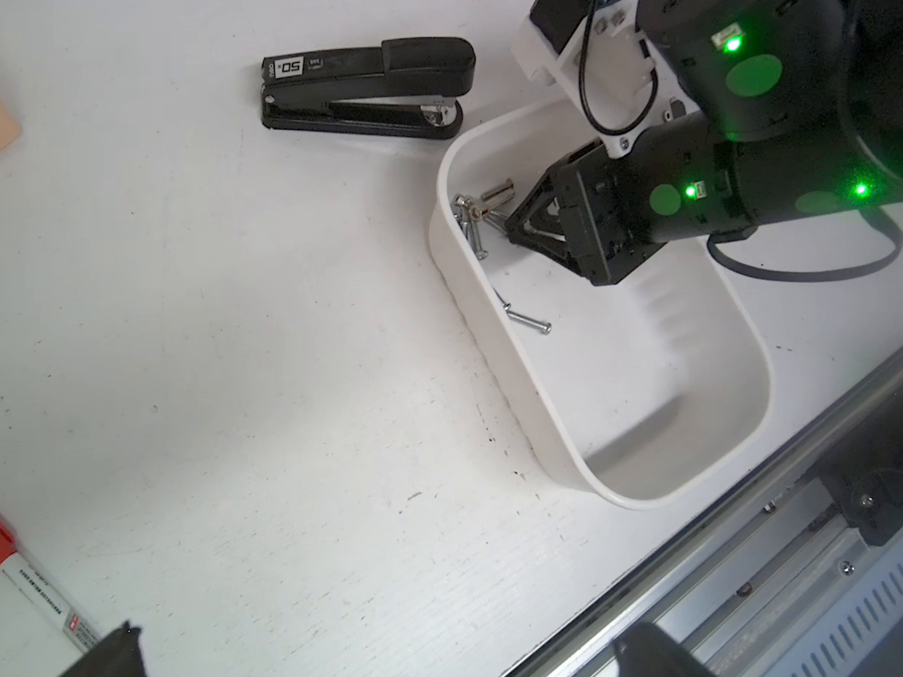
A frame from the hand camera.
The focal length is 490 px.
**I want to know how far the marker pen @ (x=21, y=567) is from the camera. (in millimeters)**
Estimated at 269 millimeters.

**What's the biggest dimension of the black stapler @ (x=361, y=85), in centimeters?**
14.7 centimeters or so.

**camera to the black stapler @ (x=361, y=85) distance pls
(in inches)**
The depth is 13.4 inches.

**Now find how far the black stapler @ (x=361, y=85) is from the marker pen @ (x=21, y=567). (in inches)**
Roughly 13.7 inches.

